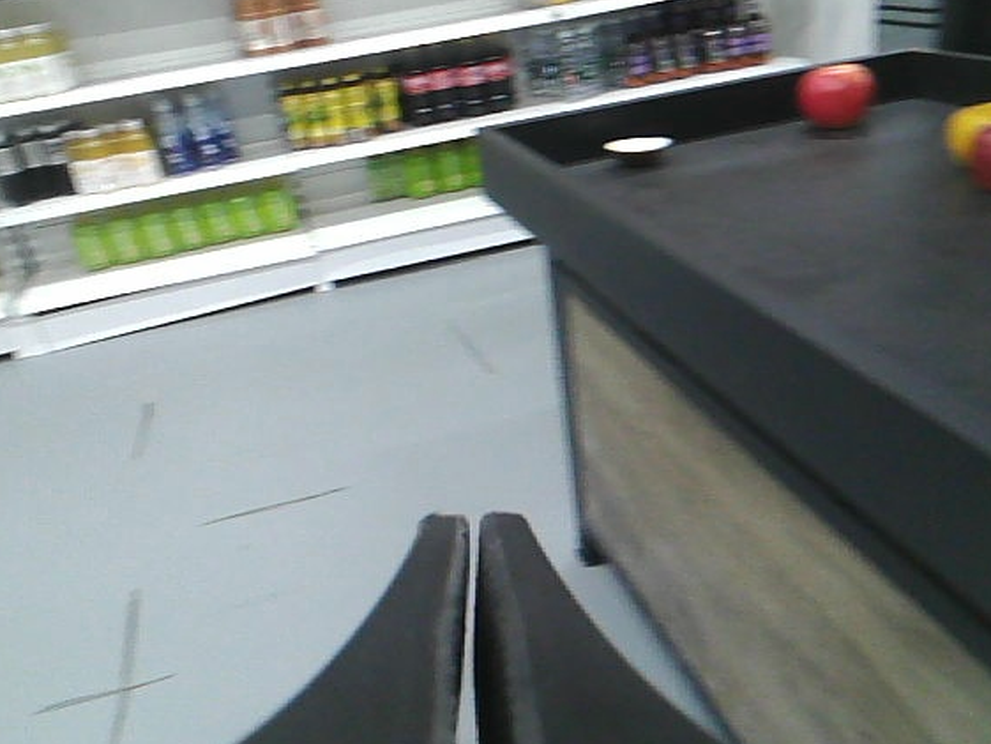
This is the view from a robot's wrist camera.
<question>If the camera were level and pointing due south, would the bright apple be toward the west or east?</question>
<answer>west</answer>
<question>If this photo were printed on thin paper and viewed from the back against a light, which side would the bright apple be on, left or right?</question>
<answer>left</answer>
